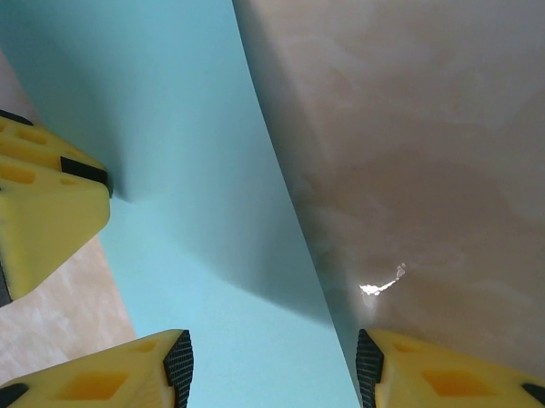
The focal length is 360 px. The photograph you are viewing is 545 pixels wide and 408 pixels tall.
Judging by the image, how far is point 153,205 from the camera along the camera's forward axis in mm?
128

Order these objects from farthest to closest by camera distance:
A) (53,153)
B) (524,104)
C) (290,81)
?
1. (53,153)
2. (290,81)
3. (524,104)

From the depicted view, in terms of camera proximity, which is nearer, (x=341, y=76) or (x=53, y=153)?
(x=341, y=76)

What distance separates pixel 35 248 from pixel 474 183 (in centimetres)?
11.4

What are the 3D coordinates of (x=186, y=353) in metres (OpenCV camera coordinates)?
(-0.022, 0.039, 0.091)

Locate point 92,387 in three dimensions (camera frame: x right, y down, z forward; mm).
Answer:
(-37, 37, 71)

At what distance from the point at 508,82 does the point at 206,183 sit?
0.081 m

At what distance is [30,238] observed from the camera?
9.8cm

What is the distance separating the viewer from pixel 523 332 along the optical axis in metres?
0.078

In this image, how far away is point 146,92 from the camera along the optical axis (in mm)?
114

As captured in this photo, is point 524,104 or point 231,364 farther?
point 231,364

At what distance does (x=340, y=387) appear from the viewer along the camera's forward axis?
0.109 meters

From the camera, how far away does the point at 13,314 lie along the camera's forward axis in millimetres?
229

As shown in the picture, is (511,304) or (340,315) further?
(340,315)

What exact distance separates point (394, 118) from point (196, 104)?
5.7cm

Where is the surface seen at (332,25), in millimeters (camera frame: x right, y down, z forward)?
(13, -40, 80)

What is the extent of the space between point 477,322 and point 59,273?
18.4 centimetres

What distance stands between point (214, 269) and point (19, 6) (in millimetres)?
121

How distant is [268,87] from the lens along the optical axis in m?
0.092

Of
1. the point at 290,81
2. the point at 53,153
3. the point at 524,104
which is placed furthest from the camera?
the point at 53,153

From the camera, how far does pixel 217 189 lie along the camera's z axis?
11.1 centimetres

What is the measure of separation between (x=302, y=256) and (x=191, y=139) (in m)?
0.049

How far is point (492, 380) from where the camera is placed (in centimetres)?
6.4
